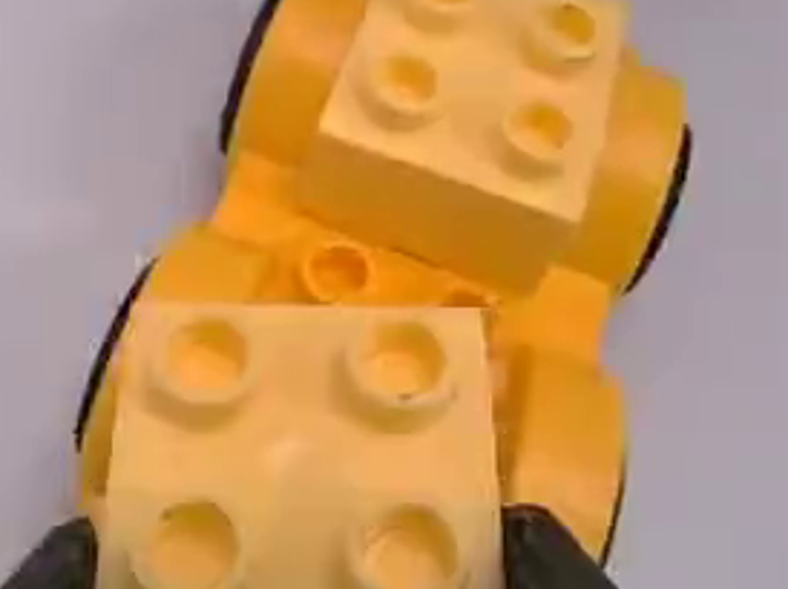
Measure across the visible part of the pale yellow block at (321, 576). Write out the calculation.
Actual size ≈ 3.1 cm
Edge pixels: (99, 576), (498, 576)
Apparent size = 498 - 99 = 399 px
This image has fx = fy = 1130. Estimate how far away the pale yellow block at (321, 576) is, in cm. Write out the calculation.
Distance from the camera = focal length × actual size / apparent size = 1130 × 3.1 / 399 = 8.8 cm
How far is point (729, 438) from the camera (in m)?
0.158
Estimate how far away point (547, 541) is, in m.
0.085
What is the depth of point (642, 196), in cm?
13.9
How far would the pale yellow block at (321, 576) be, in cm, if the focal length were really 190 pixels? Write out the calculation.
Distance from the camera = focal length × actual size / apparent size = 190 × 3.1 / 399 = 1.5 cm
